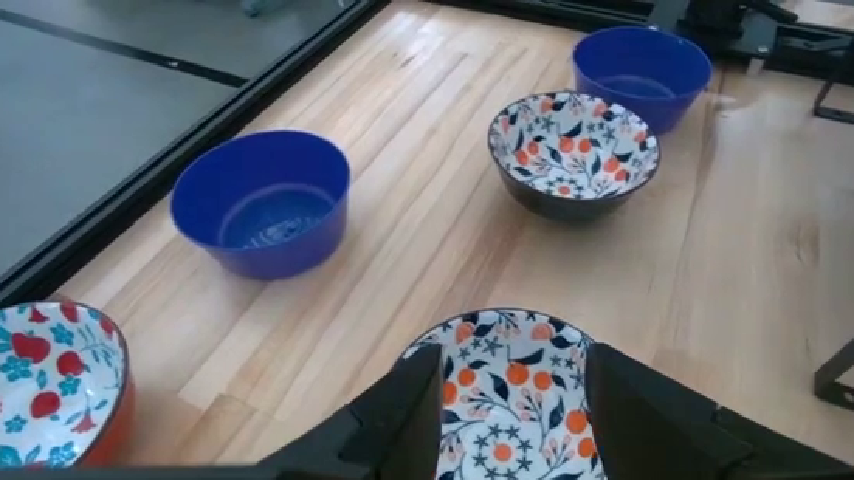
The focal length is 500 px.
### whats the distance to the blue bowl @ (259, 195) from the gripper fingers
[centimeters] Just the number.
34.3

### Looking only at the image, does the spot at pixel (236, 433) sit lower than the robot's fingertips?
yes

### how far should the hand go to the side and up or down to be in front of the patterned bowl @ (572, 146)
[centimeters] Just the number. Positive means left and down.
-6.8, -2.2

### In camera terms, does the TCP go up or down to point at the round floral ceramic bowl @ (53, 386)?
down

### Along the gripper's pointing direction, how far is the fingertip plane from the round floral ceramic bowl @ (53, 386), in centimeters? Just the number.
14.8

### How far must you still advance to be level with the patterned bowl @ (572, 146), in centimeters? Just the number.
31.6

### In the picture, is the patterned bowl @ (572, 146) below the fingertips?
no

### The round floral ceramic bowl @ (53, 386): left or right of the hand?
left

